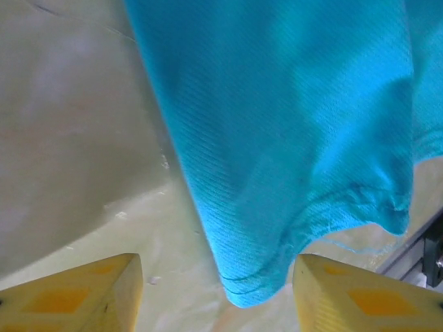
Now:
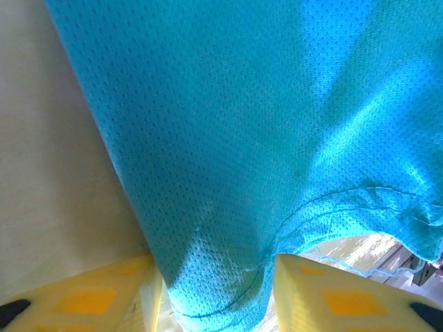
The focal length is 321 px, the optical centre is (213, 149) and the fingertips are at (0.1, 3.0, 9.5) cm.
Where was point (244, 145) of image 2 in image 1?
[262, 161]
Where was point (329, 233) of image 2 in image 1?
[330, 225]
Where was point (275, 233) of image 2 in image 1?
[288, 224]
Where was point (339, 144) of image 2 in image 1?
[329, 158]
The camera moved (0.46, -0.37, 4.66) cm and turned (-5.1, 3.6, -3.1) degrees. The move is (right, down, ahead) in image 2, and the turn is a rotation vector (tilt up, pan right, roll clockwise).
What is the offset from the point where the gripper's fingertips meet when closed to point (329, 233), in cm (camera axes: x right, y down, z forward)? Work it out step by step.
Match in image 1: (330, 225)
Lens distortion: small
With the camera's turn undone = (330, 225) rotated by (5.1, -3.6, 3.1) degrees = (302, 200)
Shift in y = 200 - 233 = -33 px
Pixels from centre = 200 - 149 = 51 px
Depth = (focal length * move down - pixels from centre * move ahead) / shift = (321 * (-0.37) - 51 * 4.66) / (-33) = (-118.77 - 237.66) / (-33) = -356.43 / (-33) = 10.8 cm
Right of the camera = (x - centre x) * depth / focal length = (329 - 213) * 10.8 / 321 = 3.9 cm
Down from the camera = (y - centre y) * depth / focal length = (233 - 149) * 10.8 / 321 = 2.8 cm
From the fingertips = (right, down, depth) - fingertips = (3.9, 2.8, 10.8) - (0.1, 3.0, 9.5) = (3.8, -0.2, 1.3) cm
Between the fingers? maybe
